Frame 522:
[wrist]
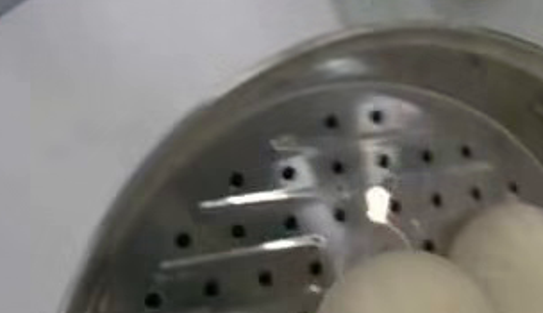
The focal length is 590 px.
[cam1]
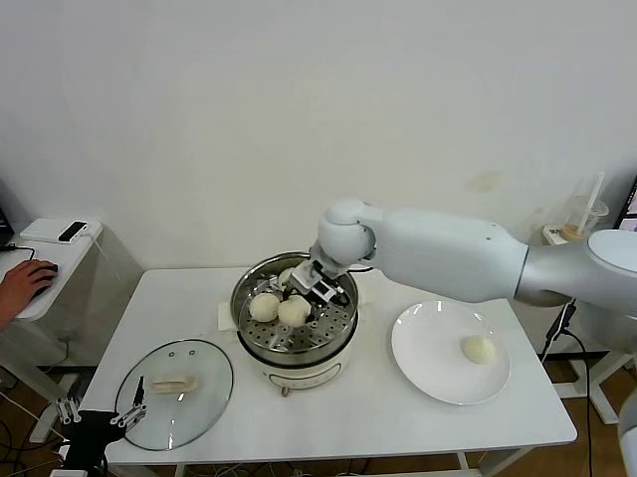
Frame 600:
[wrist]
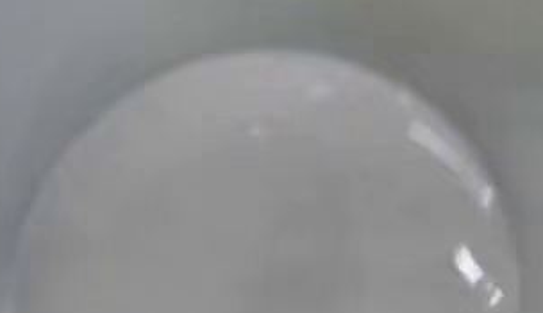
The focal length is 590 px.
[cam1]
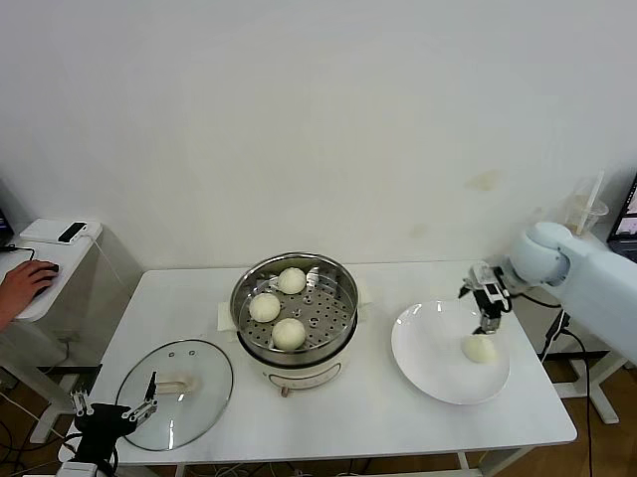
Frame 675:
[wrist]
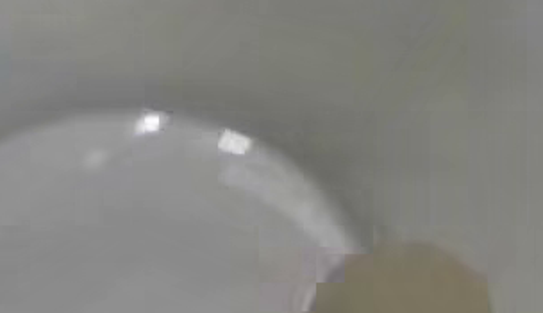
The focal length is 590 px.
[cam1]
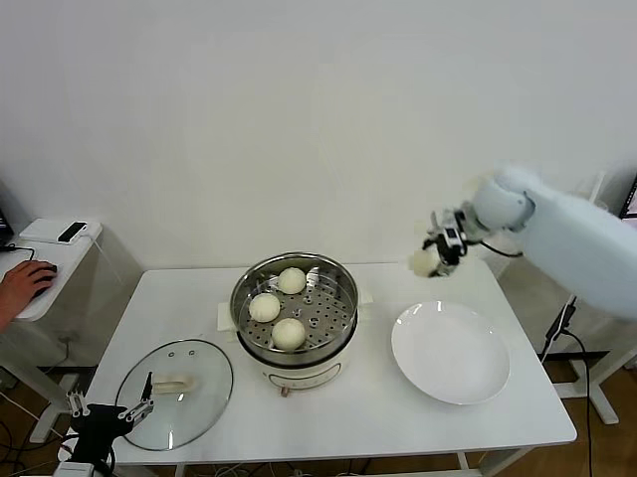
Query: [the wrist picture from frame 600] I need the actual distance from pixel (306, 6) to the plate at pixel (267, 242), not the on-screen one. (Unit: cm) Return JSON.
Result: {"result_cm": 15.6}
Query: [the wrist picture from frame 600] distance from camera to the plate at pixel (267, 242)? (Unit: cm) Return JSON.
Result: {"result_cm": 38.0}
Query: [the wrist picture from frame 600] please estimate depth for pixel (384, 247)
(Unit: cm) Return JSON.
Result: {"result_cm": 38.6}
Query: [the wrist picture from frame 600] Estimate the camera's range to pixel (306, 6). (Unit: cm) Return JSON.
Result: {"result_cm": 39.9}
